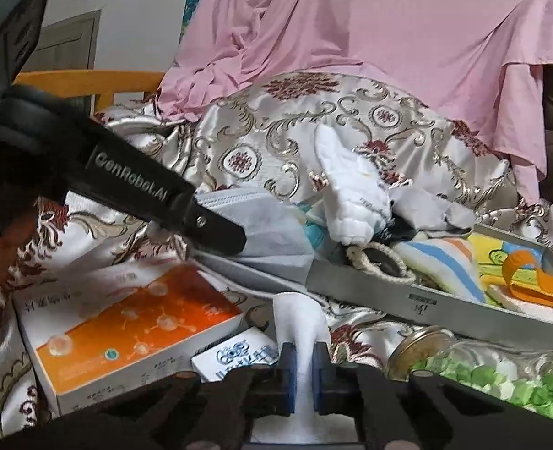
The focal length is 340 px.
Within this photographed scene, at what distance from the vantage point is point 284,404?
0.085 metres

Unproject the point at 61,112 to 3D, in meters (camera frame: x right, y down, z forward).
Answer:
(-0.064, -0.036, 0.083)

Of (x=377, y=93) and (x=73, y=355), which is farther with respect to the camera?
(x=377, y=93)

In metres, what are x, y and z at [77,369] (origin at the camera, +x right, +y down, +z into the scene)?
(-0.096, 0.064, 0.129)

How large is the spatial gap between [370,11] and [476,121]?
45.8cm

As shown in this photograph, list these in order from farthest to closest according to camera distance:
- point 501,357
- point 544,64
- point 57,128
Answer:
point 544,64 > point 501,357 > point 57,128

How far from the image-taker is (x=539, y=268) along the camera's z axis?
283 mm

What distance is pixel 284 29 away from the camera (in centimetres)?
96.3

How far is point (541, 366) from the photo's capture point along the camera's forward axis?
15.3 cm

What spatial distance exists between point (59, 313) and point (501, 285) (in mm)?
399

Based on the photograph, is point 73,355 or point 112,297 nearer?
point 73,355

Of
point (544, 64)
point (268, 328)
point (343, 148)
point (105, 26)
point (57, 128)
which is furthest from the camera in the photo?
point (105, 26)

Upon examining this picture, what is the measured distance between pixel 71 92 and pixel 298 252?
625 millimetres

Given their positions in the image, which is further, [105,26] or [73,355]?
[105,26]

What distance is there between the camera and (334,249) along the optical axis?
0.958ft

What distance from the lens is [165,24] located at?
45.10 inches

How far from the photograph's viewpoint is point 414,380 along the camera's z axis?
0.256 feet

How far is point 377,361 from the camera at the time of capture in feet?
0.678

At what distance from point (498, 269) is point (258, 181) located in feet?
1.200

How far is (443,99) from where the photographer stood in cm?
85.9

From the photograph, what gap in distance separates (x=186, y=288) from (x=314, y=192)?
0.358m

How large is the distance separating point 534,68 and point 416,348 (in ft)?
2.521

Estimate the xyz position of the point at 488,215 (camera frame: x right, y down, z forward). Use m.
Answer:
(0.342, -0.025, 0.477)
